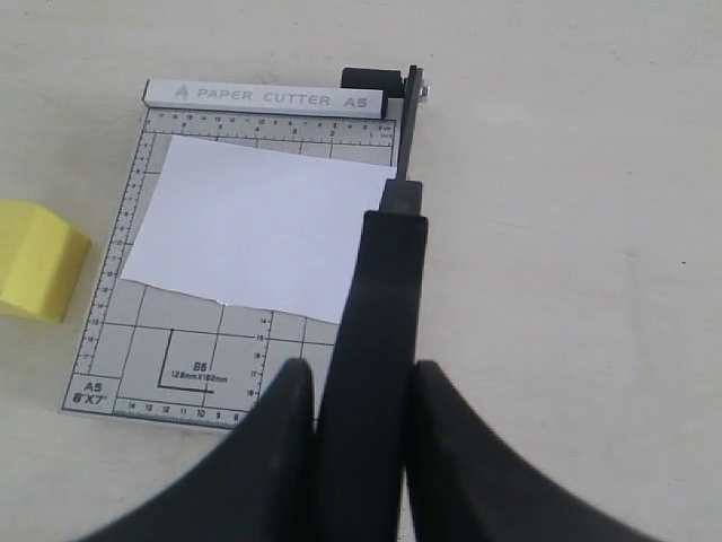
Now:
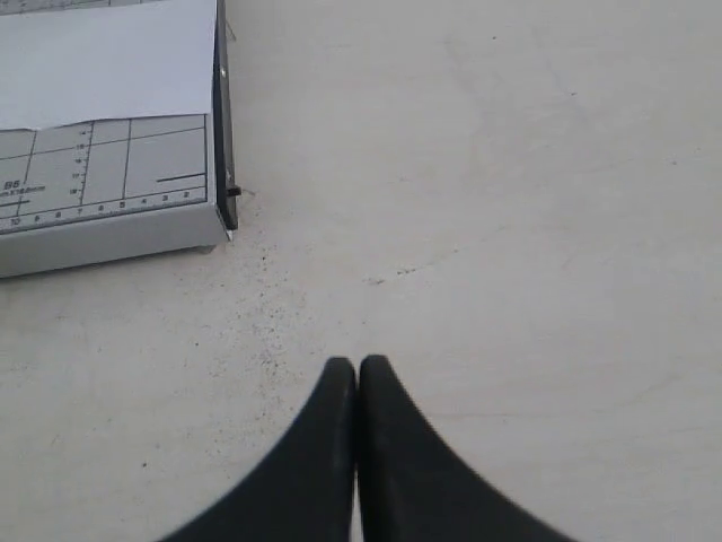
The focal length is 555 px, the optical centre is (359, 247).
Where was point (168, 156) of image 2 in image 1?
hidden
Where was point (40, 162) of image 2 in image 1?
[224, 346]
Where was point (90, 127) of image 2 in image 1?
[270, 315]
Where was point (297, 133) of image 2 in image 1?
[451, 330]
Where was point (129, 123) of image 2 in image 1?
[304, 322]
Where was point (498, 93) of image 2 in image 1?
[668, 341]
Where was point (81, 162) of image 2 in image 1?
[260, 357]
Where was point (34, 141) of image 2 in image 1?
[221, 318]
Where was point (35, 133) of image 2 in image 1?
[222, 309]
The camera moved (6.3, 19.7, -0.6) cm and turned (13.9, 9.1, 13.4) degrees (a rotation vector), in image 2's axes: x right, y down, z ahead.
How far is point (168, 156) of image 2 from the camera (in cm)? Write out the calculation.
Same point in image 1: hidden, so can't triangulate
Depth by eye ≈ 28.7 cm
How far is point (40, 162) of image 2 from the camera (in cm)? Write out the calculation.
Same point in image 1: (224, 346)
Lens distortion: small
Without the rotation = (224, 346) rotated by (-13.9, -9.1, -13.4) degrees = (158, 548)
Parallax in y = 548 - 162 = 386 px
Pixels from centre = 548 - 247 = 301 px
Depth = (focal length · move down - pixels from centre · move ahead) / parallax = (555 · 19.7 - 301 · (-0.6)) / 386 = (10933.5 - (-180.6)) / 386 = 11114.1 / 386 = 28.8 cm
